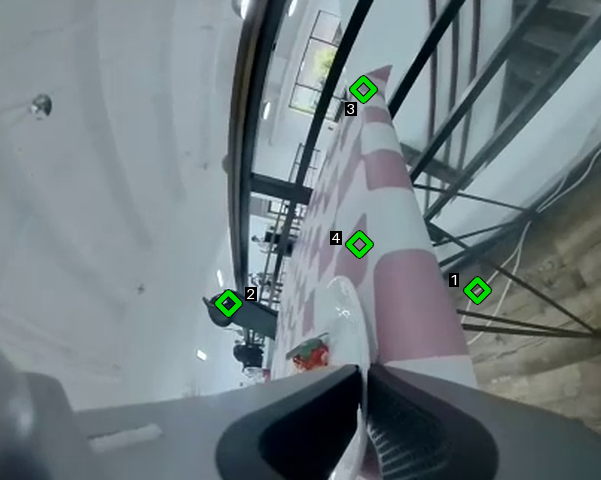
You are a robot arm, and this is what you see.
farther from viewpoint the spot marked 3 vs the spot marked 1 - the spot marked 1
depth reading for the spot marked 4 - 0.194 m
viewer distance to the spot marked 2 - 1.478 m
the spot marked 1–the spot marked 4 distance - 0.956 m
